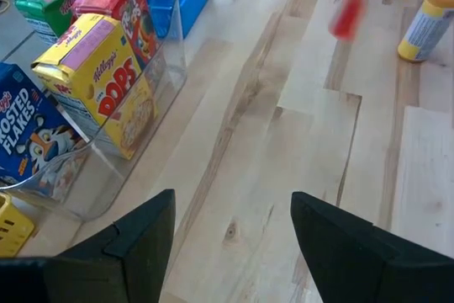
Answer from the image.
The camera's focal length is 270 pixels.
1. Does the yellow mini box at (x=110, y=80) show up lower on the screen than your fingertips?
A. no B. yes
A
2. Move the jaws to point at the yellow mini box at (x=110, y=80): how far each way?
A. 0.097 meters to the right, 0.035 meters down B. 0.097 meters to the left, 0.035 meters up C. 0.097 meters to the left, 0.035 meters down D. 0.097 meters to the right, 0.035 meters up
B
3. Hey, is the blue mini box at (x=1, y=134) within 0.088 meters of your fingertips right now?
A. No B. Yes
A
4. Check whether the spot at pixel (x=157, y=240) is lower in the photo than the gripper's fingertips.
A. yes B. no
A
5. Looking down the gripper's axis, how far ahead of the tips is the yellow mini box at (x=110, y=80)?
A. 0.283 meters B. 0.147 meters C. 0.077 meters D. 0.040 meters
B
